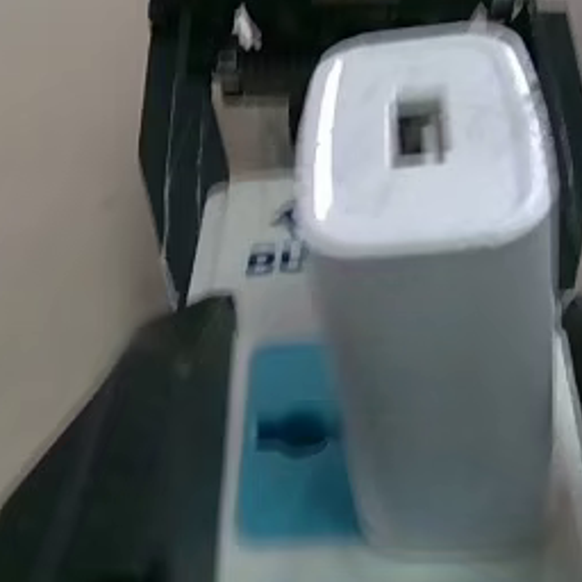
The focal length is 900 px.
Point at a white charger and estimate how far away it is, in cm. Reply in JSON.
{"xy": [426, 292], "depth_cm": 8.4}
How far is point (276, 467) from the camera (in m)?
0.11
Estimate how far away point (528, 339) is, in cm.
8.8
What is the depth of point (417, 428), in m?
0.09
